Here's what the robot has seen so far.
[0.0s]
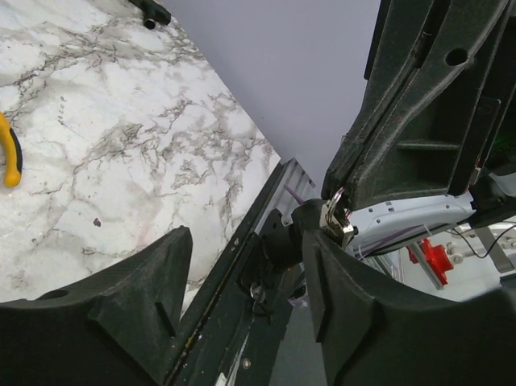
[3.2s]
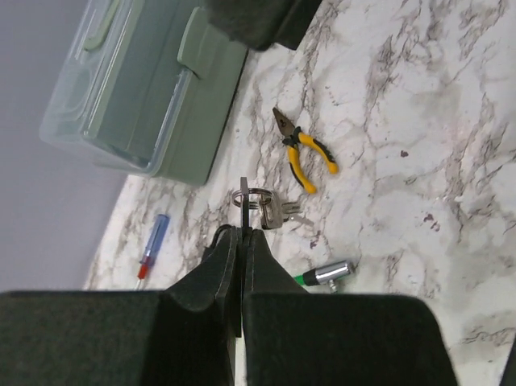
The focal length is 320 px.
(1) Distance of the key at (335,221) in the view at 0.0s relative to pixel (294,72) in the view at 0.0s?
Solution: 60.1 centimetres
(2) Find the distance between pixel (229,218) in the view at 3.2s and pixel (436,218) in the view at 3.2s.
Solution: 28.7 centimetres
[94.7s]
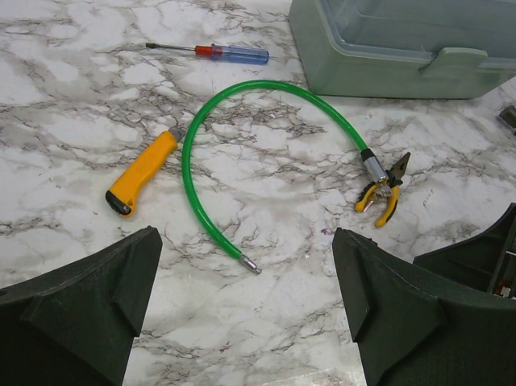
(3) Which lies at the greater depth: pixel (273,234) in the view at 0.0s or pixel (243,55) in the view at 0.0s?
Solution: pixel (243,55) in the view at 0.0s
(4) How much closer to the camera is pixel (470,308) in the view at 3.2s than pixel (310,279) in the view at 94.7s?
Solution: 12.8 centimetres
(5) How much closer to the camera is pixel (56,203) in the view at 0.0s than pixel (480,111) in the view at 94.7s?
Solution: 34.3 centimetres
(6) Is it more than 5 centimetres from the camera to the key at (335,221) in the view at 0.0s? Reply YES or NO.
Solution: YES
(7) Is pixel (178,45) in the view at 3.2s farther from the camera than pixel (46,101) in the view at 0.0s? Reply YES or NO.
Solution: YES
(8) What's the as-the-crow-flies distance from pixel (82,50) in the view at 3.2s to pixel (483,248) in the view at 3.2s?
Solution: 58.0 centimetres
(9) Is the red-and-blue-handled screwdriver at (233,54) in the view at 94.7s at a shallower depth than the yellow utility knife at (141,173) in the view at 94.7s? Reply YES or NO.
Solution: NO
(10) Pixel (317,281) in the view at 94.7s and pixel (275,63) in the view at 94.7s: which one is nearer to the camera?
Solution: pixel (317,281) in the view at 94.7s
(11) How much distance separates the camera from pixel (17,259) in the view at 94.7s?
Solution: 33.4 centimetres
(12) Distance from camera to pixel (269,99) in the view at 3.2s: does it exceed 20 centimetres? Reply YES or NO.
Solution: YES
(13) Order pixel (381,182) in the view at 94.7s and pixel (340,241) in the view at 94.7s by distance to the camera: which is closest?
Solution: pixel (340,241) in the view at 94.7s
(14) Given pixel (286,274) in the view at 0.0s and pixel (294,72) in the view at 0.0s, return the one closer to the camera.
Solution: pixel (286,274) in the view at 0.0s
